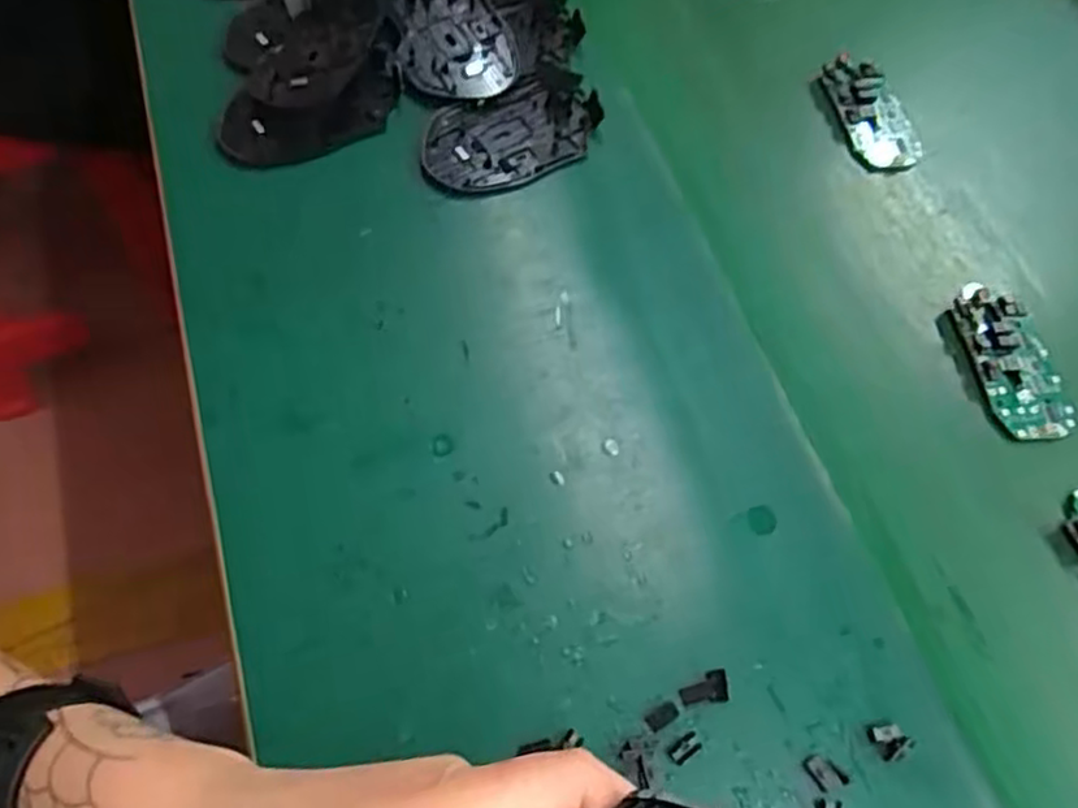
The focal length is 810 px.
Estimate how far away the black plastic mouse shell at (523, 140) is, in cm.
49.9
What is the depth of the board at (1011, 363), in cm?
44.9
